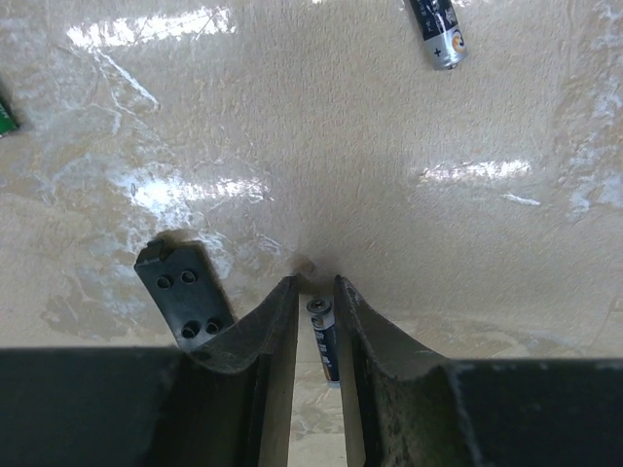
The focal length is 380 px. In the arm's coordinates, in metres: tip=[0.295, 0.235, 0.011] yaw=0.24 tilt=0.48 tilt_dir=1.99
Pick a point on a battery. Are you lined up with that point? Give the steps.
Battery: at (444, 44)
Where the gripper would land: (316, 282)
Error right in the image ≈ 0.037 m
Error up in the image ≈ 0.084 m
Image right, in the arm's axes = (cos(yaw), sin(yaw)) = (cos(0.24), sin(0.24)) = (0.971, 0.238)
Image up, in the arm's axes = (-sin(yaw), cos(yaw)) = (-0.238, 0.971)
Move = error right × image right + error up × image up = 0.037 × (0.971, 0.238) + 0.084 × (-0.238, 0.971) = (0.016, 0.090) m
New position = tip + move = (0.295, 0.235) + (0.016, 0.090) = (0.311, 0.325) m
Distance to move = √(0.016² + 0.090²) = 0.091 m
Lined up (within 0.02 m)? 0.091 ≥ 0.02, so no
